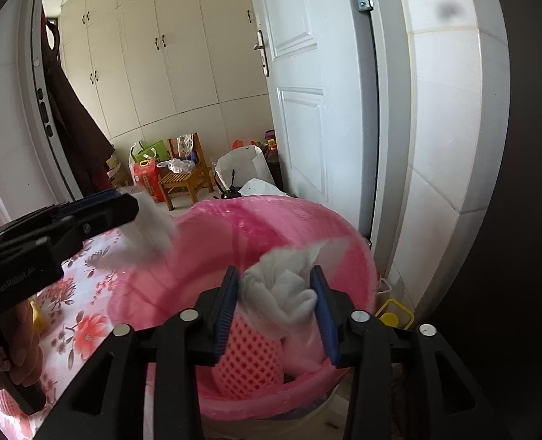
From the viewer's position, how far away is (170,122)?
6.089 feet

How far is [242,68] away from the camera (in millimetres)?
1618

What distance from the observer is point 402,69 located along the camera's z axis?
1.078 ft

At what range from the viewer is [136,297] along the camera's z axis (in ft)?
0.643

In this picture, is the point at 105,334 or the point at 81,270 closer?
the point at 105,334

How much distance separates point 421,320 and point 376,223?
12.04 inches

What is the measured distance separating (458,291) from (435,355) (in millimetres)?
435

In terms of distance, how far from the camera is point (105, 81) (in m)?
1.505

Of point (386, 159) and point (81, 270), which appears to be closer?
point (81, 270)

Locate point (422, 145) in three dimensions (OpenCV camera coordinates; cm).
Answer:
(30.9, -15.0, 37.3)

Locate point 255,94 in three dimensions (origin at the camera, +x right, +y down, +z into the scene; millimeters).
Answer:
(-137, -1081, 1761)

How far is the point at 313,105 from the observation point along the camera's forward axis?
74.6cm

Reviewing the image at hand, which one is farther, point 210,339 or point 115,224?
point 115,224

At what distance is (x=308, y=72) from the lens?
27.05 inches

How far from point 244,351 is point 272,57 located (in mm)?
1221

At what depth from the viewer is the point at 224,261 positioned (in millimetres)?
313

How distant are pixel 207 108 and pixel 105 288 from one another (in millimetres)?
1915

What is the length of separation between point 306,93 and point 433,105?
1.834 feet

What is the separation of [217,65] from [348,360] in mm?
2103

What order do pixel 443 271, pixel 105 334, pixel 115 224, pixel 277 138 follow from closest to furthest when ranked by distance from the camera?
1. pixel 115 224
2. pixel 105 334
3. pixel 443 271
4. pixel 277 138

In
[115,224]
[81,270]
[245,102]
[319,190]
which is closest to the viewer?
[115,224]

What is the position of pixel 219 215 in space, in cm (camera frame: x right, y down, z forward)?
(-6.5, -0.5, 28.0)

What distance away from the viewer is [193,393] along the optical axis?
48mm
